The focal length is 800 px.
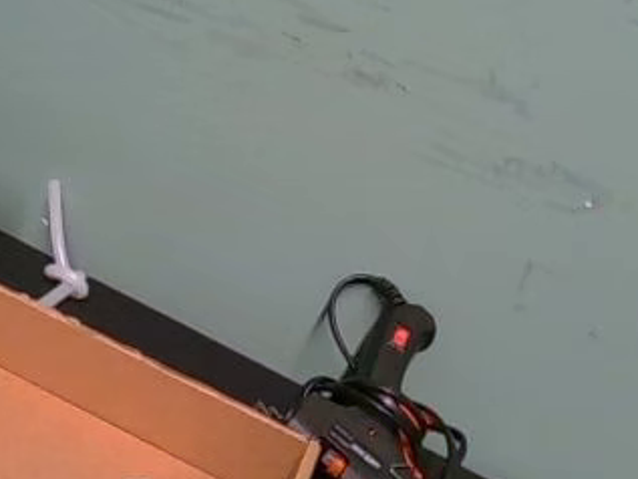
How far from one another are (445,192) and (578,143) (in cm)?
6.4

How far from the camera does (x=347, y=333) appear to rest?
1.393ft

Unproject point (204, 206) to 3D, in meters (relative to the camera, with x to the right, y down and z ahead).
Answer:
(-0.061, -0.018, 0.423)

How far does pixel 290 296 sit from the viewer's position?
42.5 centimetres

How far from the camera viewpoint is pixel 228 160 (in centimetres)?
41.1

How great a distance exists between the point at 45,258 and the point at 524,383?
270 mm

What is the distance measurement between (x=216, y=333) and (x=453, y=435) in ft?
0.491

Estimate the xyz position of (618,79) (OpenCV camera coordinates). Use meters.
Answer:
(0.130, -0.069, 0.352)

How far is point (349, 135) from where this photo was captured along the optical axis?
39.1 centimetres

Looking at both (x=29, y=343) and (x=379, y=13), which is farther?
(x=379, y=13)

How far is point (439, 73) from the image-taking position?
0.371m

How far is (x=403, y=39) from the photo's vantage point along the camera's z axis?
0.370m

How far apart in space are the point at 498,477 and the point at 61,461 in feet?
0.768

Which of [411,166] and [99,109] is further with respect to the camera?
[99,109]

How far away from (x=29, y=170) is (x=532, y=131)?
0.274 metres

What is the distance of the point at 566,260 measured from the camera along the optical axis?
0.382 meters

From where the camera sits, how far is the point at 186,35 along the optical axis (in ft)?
1.303

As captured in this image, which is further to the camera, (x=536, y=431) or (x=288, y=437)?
(x=536, y=431)

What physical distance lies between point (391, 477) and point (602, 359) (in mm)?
129

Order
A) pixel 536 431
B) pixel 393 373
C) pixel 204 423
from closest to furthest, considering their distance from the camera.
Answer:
pixel 204 423, pixel 393 373, pixel 536 431

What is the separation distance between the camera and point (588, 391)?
399 millimetres

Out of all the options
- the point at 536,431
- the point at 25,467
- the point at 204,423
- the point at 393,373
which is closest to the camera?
the point at 25,467

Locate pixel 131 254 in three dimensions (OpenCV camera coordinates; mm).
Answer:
(-105, 9, 443)
